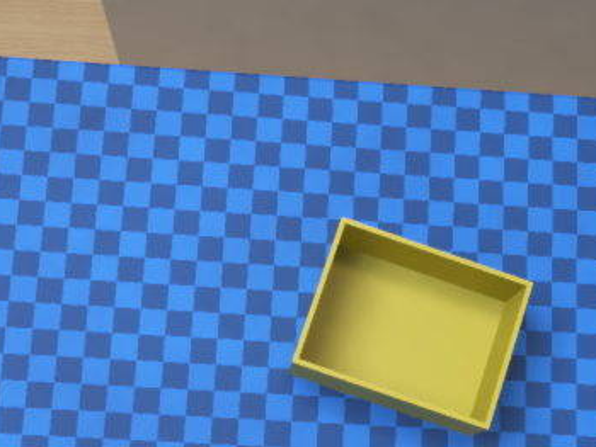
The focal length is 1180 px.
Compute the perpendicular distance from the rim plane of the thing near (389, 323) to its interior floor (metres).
0.046
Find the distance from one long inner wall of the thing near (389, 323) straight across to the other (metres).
0.066
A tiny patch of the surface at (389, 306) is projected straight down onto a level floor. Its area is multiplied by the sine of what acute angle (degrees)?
90
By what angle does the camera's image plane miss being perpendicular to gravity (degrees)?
14
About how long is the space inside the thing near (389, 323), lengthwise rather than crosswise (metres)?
0.087
